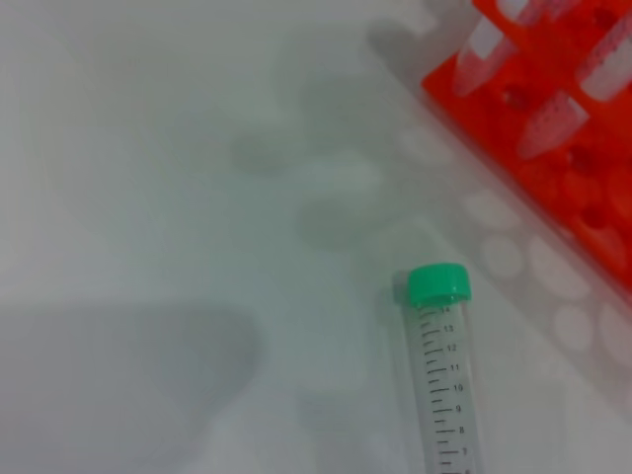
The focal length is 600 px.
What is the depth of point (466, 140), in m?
0.243
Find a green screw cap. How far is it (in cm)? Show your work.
Pixel: (441, 283)
Edge pixels: (409, 288), (468, 281)
Span in pixels = √((468 − 409)² + (288 − 281)²) = 59 px
Real span ≈ 1.9 cm
Distance = focal length × real span / span in pixels = 600 × 1.9 / 59 = 19.3 cm
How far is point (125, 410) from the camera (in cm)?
18.0
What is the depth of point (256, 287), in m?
0.202
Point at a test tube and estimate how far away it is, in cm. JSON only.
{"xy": [604, 74], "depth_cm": 19.0}
